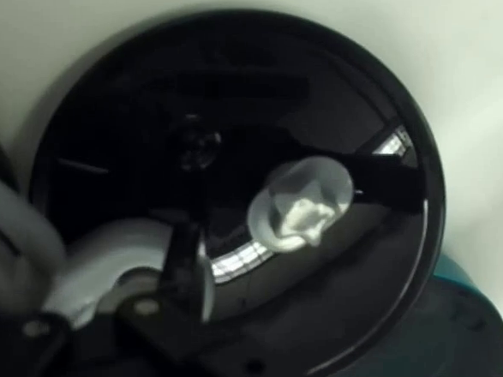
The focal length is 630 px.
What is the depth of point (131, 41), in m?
0.170
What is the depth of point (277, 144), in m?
0.182
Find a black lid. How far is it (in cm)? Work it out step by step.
Pixel: (240, 92)
Endpoints: (85, 75), (434, 261)
Size in the image = √((434 - 85)² + (261 - 75)²) = 395 px
Physical size ≈ 11.9 cm
Depth = focal length · physical size / size in the image = 630 · 11.9 / 395 = 19.0 cm
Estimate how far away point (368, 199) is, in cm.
19.0
